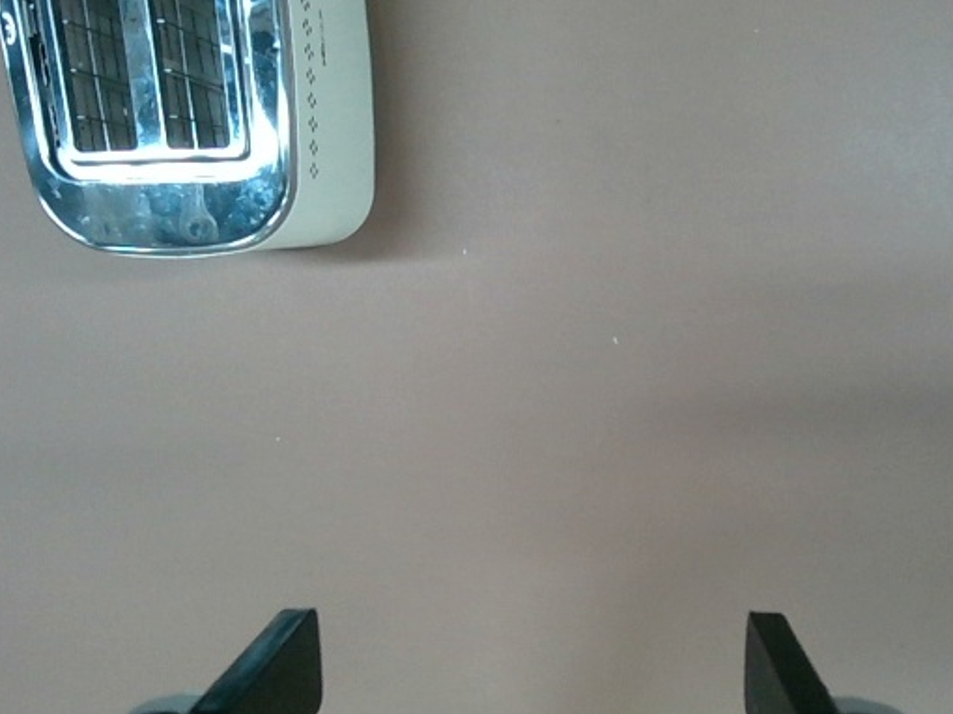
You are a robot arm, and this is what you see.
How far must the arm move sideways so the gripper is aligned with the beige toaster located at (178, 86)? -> Left 21.6 cm.
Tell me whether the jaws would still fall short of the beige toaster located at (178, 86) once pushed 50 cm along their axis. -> No.
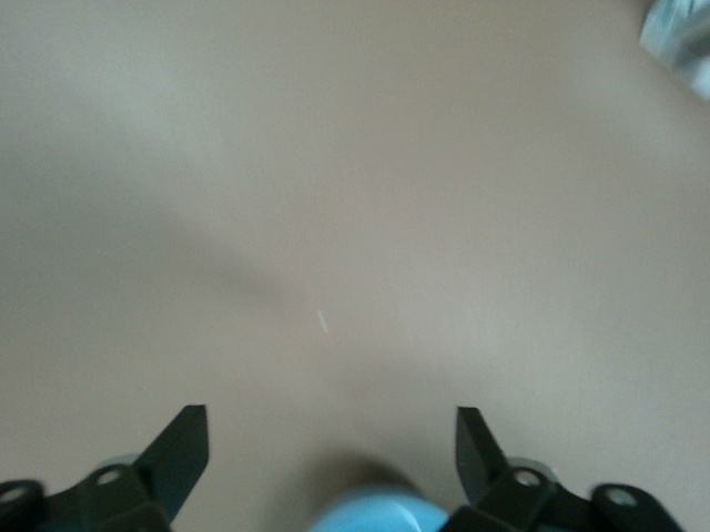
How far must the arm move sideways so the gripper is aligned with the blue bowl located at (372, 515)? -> Right 1.9 cm.
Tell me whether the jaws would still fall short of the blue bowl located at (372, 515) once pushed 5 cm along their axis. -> Yes.
